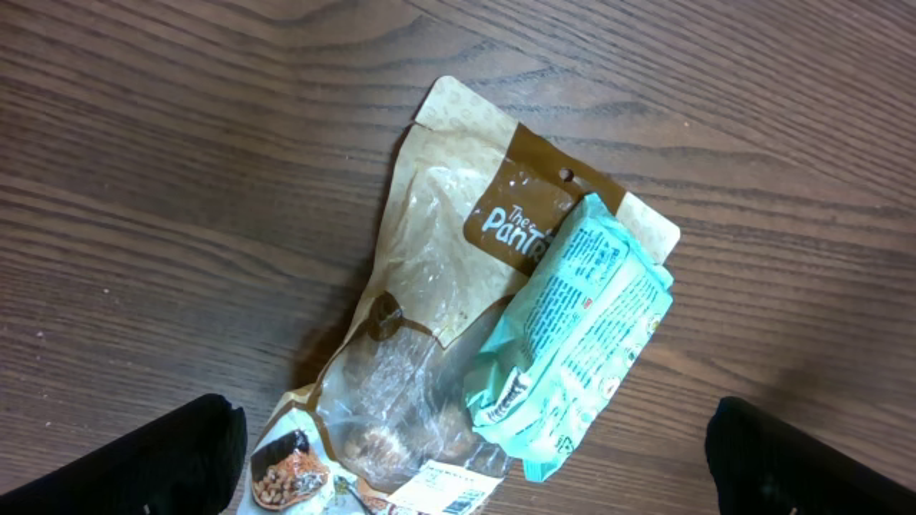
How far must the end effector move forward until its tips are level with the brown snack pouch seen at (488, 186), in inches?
The brown snack pouch seen at (488, 186): 5.4 inches.
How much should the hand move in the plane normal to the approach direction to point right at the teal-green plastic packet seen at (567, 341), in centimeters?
To line the gripper up with the teal-green plastic packet seen at (567, 341) in its own frame, it should move 5.0 centimeters to the right and 5.6 centimeters down.
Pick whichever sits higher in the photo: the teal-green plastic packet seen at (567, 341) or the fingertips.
The teal-green plastic packet seen at (567, 341) is higher in the photo.
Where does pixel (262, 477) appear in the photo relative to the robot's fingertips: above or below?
In the photo, pixel (262, 477) is below the robot's fingertips.
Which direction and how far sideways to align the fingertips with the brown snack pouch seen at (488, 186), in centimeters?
For the brown snack pouch seen at (488, 186): 1.4 centimeters to the right.
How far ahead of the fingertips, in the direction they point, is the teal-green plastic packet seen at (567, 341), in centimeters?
Around 10.5 centimeters to go.
